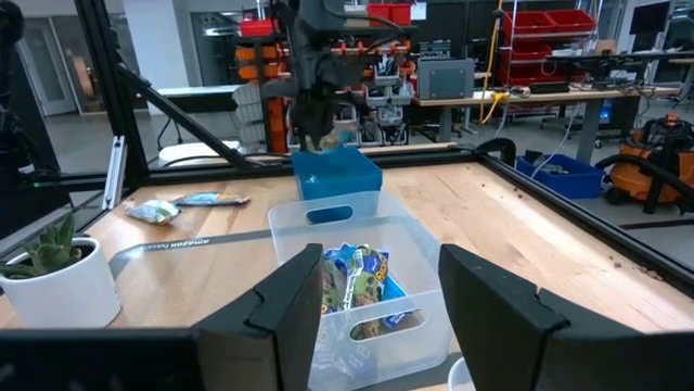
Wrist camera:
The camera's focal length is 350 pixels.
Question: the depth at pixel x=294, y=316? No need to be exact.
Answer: about 7 cm

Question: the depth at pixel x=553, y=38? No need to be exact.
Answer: about 352 cm

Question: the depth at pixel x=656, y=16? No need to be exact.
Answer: about 322 cm

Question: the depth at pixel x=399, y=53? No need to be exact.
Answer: about 224 cm

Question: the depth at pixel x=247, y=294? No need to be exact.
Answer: about 7 cm

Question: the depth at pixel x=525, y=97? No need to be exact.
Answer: about 221 cm

